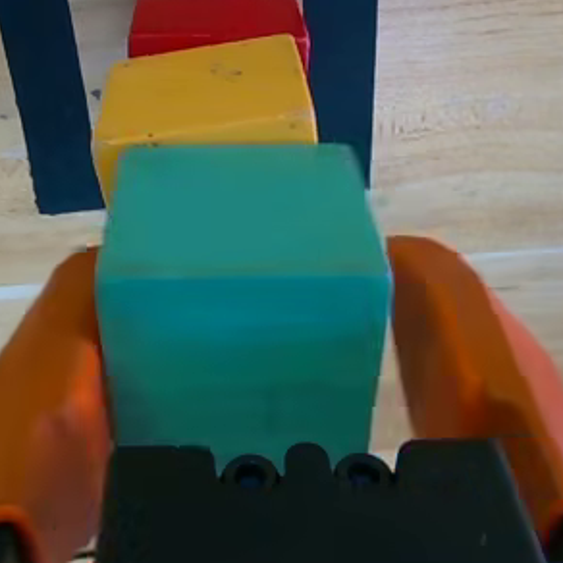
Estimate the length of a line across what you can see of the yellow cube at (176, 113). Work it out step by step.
Real size ≈ 4.1 cm
Edge pixels: (94, 138), (302, 76)
Size in pixels = √((302 − 94)² + (138 − 76)²) = 217 px
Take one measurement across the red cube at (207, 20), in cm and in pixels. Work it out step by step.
Real size ≈ 3.9 cm
Edge pixels: (134, 18), (304, 24)
Size in pixels = √((304 − 134)² + (24 − 18)²) = 170 px
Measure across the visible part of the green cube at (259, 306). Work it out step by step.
Real size ≈ 4.0 cm
Edge pixels: (99, 306), (390, 306)
Size in pixels = 390 − 99 = 291 px
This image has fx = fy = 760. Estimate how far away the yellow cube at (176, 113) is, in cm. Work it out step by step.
Distance = focal length × real size / size in pixels = 760 × 4.1 / 217 = 14.4 cm
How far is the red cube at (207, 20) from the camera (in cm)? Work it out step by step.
Distance = focal length × real size / size in pixels = 760 × 3.9 / 170 = 17.4 cm
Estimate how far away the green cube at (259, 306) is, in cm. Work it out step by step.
Distance = focal length × real size / size in pixels = 760 × 4.0 / 291 = 10.4 cm
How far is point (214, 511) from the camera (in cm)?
7.1
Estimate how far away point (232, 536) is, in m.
0.069
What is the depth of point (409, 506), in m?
0.071
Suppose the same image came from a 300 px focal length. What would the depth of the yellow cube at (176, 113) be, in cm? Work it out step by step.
Distance = focal length × real size / size in pixels = 300 × 4.1 / 217 = 5.7 cm
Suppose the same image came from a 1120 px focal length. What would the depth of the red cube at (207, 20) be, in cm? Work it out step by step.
Distance = focal length × real size / size in pixels = 1120 × 3.9 / 170 = 25.7 cm
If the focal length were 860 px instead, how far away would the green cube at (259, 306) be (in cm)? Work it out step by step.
Distance = focal length × real size / size in pixels = 860 × 4.0 / 291 = 11.8 cm
